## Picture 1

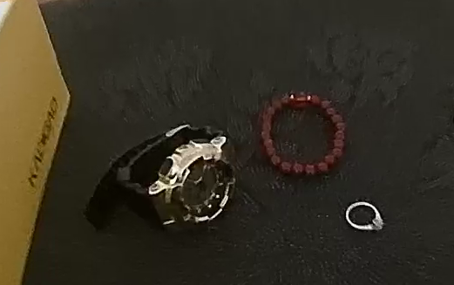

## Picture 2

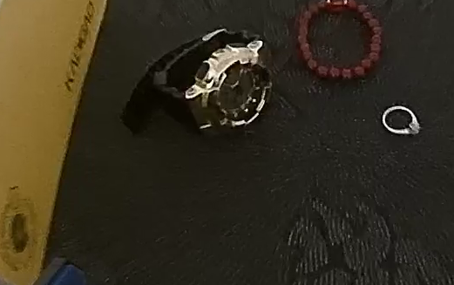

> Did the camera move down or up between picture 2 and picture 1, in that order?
Up.
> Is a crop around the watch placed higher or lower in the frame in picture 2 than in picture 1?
Higher.
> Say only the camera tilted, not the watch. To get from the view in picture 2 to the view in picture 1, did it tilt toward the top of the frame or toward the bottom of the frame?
Toward the top of the frame.
